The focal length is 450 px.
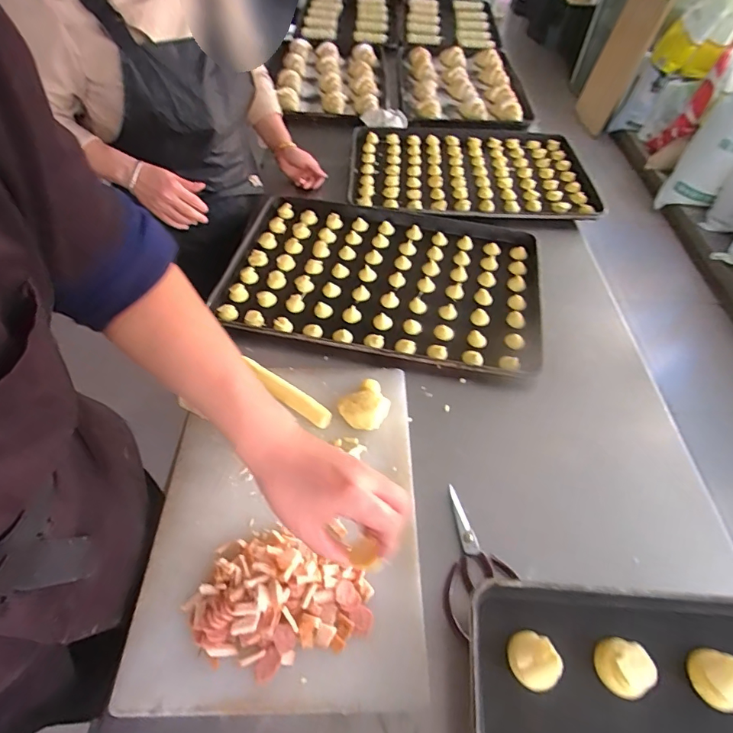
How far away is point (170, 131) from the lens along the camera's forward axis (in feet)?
2.66

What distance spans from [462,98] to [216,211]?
975 millimetres

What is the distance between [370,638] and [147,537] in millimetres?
304

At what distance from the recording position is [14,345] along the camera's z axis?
0.24 m

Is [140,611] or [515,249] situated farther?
[515,249]

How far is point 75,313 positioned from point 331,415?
0.36 metres

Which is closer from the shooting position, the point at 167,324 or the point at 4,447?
the point at 4,447

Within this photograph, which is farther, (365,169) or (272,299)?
(365,169)

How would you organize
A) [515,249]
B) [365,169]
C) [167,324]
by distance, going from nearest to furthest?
[167,324]
[515,249]
[365,169]

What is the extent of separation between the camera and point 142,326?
1.309 ft

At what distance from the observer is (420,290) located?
0.88 metres

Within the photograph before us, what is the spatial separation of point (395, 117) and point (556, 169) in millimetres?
474

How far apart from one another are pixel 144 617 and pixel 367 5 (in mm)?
2237

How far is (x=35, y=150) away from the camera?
249 millimetres

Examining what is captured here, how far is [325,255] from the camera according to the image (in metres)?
0.94

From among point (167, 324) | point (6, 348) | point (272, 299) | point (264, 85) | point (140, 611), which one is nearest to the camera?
point (6, 348)

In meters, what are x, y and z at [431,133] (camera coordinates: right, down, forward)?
(0.187, -0.668, 1.277)

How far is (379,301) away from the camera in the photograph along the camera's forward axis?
851mm

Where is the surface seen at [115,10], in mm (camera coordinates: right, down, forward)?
(-399, -567, 709)

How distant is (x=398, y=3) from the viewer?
206.0 cm

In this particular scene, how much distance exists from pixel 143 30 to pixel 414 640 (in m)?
0.98

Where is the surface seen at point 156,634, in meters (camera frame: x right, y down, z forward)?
(-0.234, 0.300, 0.498)

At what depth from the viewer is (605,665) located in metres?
0.45
